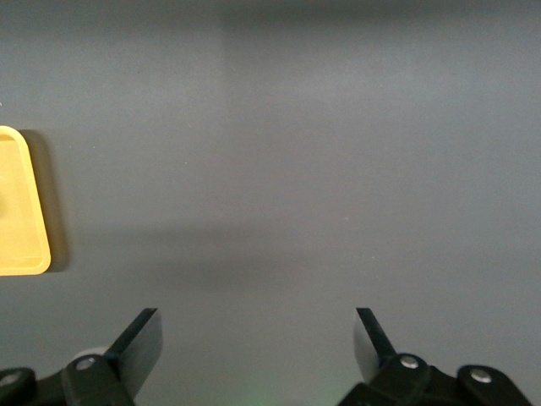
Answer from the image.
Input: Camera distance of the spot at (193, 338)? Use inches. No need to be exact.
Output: 25 in
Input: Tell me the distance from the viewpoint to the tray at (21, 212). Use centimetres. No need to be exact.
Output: 59 cm
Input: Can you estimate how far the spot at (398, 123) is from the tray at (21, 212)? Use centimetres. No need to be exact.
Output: 68 cm
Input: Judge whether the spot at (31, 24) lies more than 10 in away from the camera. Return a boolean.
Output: true
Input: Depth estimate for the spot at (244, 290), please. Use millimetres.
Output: 601 mm
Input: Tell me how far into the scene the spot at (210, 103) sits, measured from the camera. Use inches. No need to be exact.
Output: 21 in
